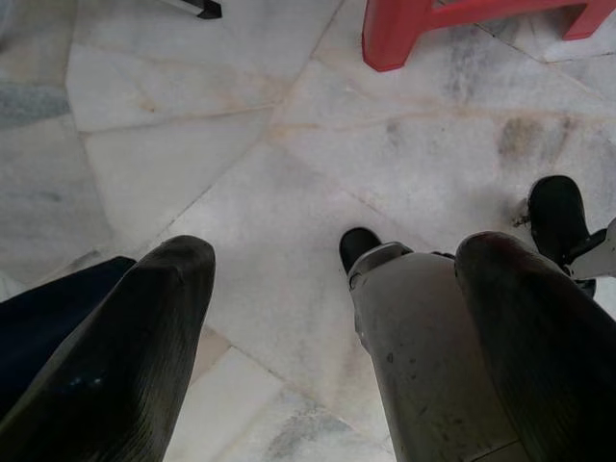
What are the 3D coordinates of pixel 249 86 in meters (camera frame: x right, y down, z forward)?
(-0.101, -0.227, 0.615)

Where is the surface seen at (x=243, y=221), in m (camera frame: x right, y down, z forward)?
(-0.112, -0.013, 0.625)

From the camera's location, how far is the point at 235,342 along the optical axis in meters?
0.632

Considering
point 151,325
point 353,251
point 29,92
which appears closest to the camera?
point 151,325

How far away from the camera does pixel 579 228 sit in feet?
1.771

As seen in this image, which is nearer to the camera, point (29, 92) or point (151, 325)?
point (151, 325)

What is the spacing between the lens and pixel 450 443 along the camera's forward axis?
9.1 cm

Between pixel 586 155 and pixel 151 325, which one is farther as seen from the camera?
pixel 586 155

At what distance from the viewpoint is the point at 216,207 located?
0.628 meters

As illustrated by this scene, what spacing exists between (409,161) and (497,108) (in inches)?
6.00

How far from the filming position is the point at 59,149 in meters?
0.645

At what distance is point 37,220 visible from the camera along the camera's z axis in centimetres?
65.5

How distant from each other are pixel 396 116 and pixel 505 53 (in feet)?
0.615

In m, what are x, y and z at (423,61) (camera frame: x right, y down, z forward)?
(0.167, -0.258, 0.595)

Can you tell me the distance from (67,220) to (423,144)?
0.593 m

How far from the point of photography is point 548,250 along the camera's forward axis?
0.557 metres

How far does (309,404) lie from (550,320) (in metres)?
0.621

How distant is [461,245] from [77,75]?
73.2cm

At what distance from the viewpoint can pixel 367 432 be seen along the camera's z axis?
620 mm

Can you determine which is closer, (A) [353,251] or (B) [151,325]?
(B) [151,325]

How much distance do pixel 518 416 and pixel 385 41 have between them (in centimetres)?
53.5

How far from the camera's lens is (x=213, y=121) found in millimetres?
622

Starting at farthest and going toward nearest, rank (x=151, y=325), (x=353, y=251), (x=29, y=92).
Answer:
(x=29, y=92) → (x=353, y=251) → (x=151, y=325)
